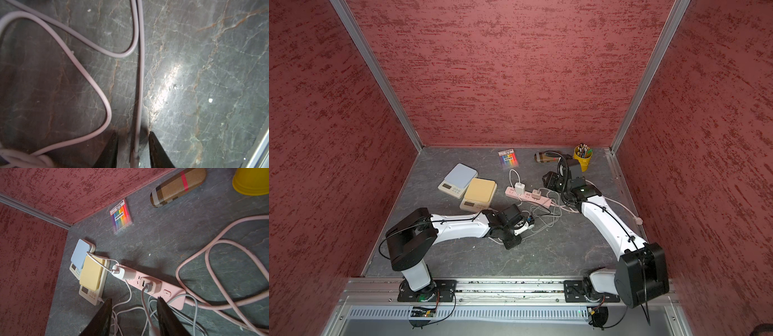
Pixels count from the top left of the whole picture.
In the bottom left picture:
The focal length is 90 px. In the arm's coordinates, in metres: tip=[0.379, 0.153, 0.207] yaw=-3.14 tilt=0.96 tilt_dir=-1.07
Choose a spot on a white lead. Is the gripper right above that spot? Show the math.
White lead: pixel (100, 299)
Where the gripper would land: (172, 294)
Offset right in the picture ≈ -0.261 m
Offset up in the picture ≈ -0.030 m
Picture right, in the arm's axes = (cos(yaw), sin(yaw)) = (cos(-3.14), sin(-3.14)) = (-1.000, -0.002)
Picture up, in the arm's axes = (-sin(yaw), cos(yaw)) = (0.002, -1.000)
Move = offset right × picture right + offset up × picture up = -0.261 × (-1.000, -0.002) + (-0.030) × (0.002, -1.000) = (0.261, 0.031) m
New position = tip + move = (0.379, 0.153) + (0.261, 0.031) = (0.640, 0.184) m
Distance to move = √(0.261² + 0.031²) = 0.263 m
Lined up (within 0.02 m)? 0.263 ≥ 0.02, so no
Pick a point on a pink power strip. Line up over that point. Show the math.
Pink power strip: pixel (172, 291)
Where the gripper would land: (172, 294)
Offset right in the picture ≈ -0.001 m
Offset up in the picture ≈ 0.006 m
Picture right, in the arm's axes = (cos(yaw), sin(yaw)) = (cos(-3.14), sin(-3.14)) = (-1.000, -0.002)
Picture up, in the arm's axes = (-sin(yaw), cos(yaw)) = (0.002, -1.000)
Move = offset right × picture right + offset up × picture up = -0.001 × (-1.000, -0.002) + 0.006 × (0.002, -1.000) = (0.001, -0.006) m
New position = tip + move = (0.379, 0.153) + (0.001, -0.006) = (0.380, 0.147) m
Distance to move = √(0.001² + (-0.006)²) = 0.006 m
Lined up to begin with (within 0.02 m)? 0.006 < 0.02, so yes
